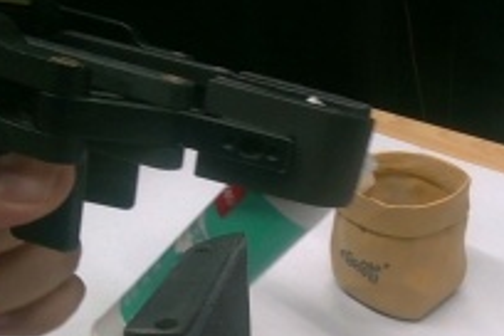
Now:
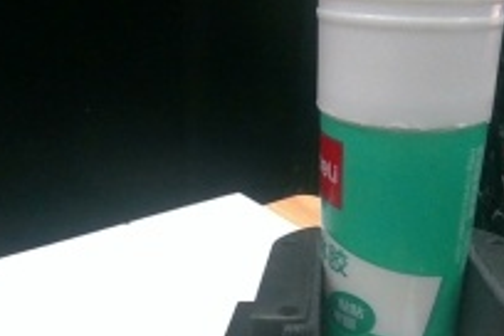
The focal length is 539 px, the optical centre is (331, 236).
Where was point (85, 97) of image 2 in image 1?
hidden
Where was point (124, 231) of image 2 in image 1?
hidden
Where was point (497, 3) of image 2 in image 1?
out of view
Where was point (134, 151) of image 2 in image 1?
hidden
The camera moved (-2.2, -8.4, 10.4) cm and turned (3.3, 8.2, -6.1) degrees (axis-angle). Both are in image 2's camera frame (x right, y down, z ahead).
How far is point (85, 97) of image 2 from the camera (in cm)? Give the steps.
Match in image 1: hidden, so can't triangulate
Depth by eye ≈ 106.0 cm
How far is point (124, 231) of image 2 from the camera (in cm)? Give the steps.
Match in image 1: hidden, so can't triangulate
Depth by eye ≈ 47.5 cm
